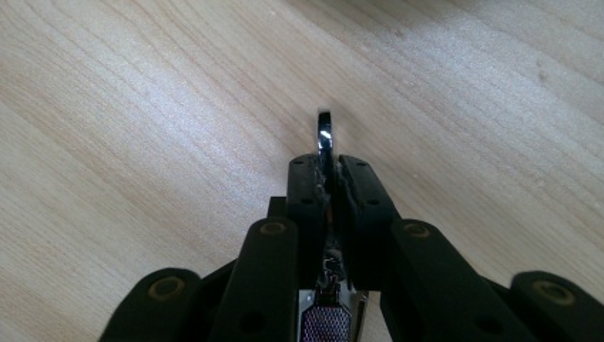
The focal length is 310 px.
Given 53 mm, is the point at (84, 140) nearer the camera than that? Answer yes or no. no
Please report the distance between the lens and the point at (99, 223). ~118 mm
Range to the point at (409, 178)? ~106 mm
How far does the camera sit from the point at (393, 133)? ~104 mm
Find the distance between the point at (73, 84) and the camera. ~109 mm
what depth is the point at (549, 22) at ~95 mm
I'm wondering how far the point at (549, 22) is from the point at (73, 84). ~159 mm
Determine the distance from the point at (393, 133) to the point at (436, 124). ~14 mm
